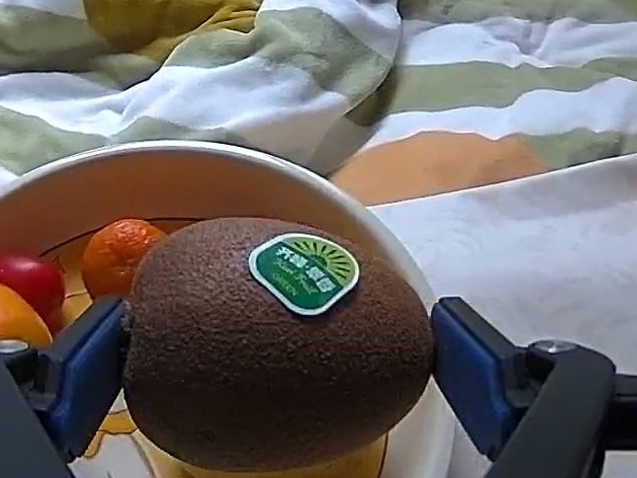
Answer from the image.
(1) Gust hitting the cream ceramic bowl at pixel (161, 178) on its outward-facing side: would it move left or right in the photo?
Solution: right
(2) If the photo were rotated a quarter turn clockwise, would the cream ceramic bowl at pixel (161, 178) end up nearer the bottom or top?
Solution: top
